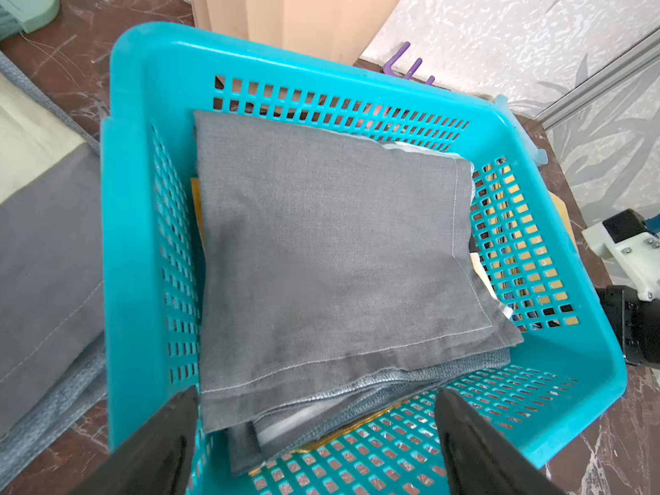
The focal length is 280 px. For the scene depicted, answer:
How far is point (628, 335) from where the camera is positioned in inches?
11.29

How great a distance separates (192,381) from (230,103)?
16.3 cm

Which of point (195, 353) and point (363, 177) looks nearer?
point (195, 353)

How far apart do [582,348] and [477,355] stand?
0.094 m

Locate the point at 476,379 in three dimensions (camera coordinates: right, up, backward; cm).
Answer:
(12.4, -10.5, -24.8)

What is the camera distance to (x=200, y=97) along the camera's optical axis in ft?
0.570

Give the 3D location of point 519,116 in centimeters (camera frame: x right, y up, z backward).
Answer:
(37.5, 24.4, -58.0)

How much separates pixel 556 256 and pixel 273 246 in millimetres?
263

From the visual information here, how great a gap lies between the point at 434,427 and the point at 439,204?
18.1cm

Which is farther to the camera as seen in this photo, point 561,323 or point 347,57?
point 561,323

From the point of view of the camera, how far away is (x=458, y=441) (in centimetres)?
8.2

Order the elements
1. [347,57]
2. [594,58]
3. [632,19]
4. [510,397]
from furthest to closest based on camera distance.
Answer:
[594,58] > [632,19] > [347,57] > [510,397]

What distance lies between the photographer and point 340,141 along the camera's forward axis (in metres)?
0.225

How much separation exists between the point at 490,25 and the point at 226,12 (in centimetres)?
43.6

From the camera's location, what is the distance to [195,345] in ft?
0.518

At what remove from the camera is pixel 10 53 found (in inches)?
7.81

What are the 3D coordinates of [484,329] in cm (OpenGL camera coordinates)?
(13.7, -6.9, -26.1)

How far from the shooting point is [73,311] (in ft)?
0.498

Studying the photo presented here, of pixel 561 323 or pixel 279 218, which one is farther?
pixel 561 323

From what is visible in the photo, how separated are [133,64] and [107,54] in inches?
6.40

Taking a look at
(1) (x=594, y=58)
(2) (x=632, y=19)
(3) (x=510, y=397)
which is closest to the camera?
(3) (x=510, y=397)

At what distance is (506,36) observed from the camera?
0.473 metres

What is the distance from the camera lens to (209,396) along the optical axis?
6.06 inches
